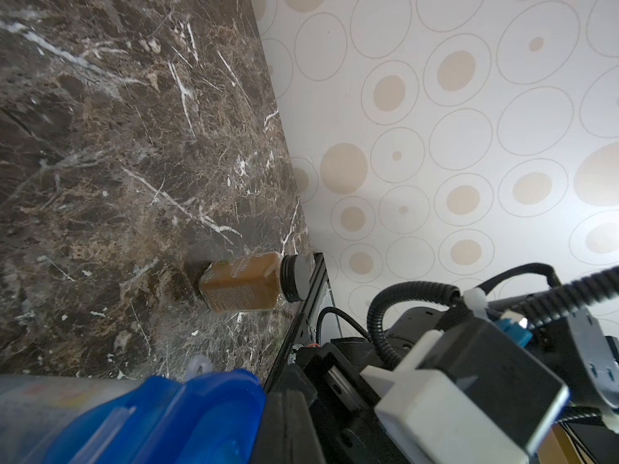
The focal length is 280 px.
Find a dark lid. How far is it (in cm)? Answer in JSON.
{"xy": [295, 276], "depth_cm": 25.2}
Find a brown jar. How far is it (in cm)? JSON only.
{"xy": [259, 282], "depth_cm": 25.9}
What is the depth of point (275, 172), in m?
0.50
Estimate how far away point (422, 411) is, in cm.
8.3
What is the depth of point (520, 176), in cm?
52.6
